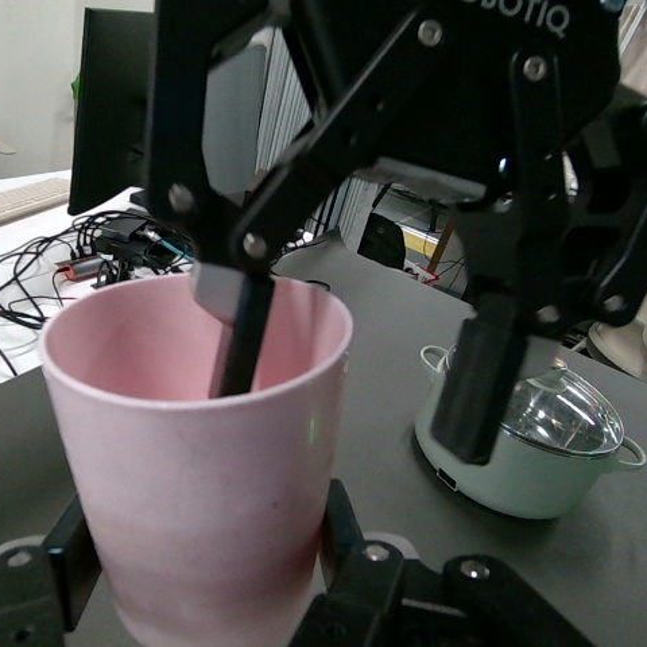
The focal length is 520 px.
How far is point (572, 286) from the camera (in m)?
0.150
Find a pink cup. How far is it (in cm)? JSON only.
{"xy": [202, 491], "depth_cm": 9.7}
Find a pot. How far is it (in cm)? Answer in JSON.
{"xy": [561, 438], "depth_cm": 63.5}
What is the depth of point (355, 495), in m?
0.676
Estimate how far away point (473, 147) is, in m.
0.130
